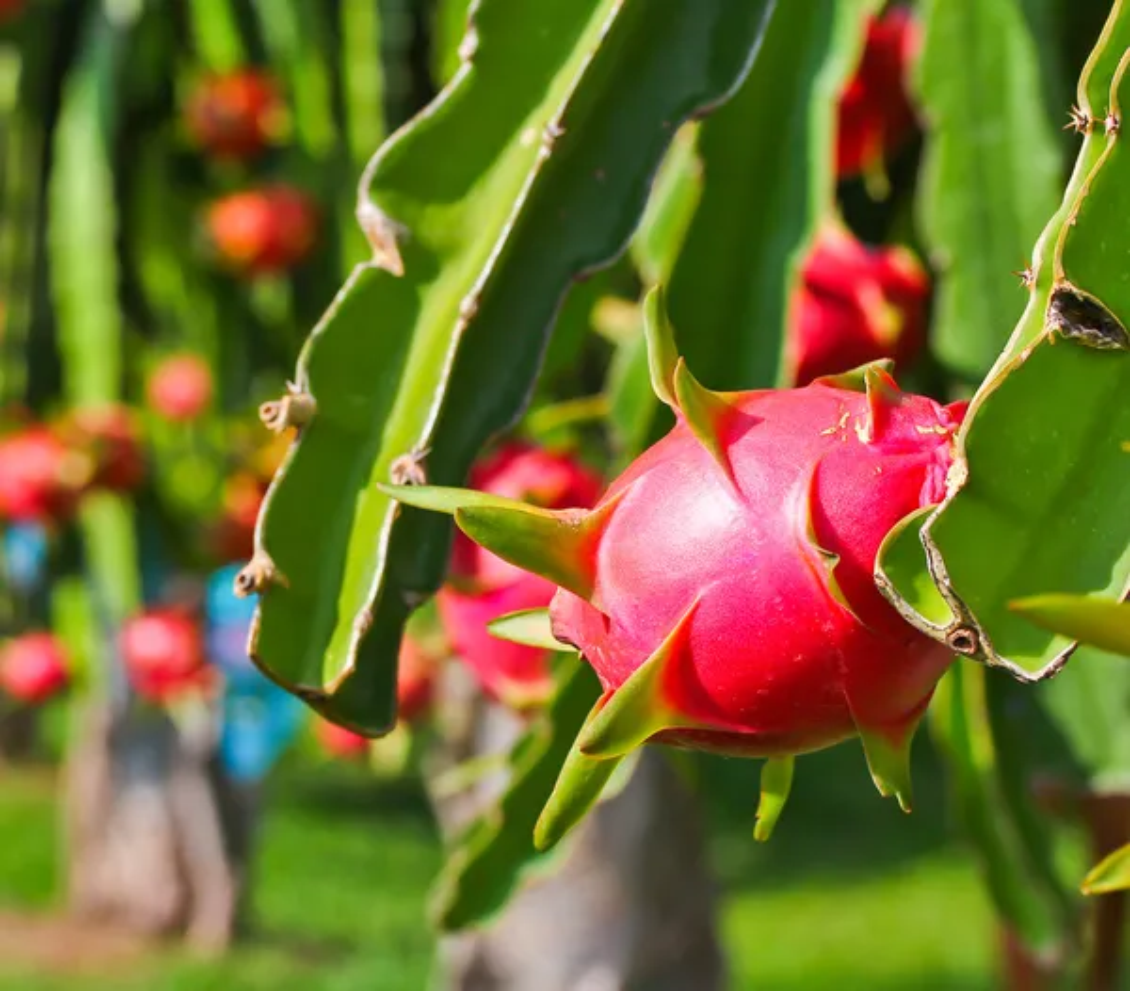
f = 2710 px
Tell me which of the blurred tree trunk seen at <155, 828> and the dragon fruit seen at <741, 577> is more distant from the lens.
the blurred tree trunk
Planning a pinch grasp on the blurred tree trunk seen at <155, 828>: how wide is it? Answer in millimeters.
233 millimeters
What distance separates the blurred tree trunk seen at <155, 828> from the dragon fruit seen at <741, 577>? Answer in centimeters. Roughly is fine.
287 centimeters
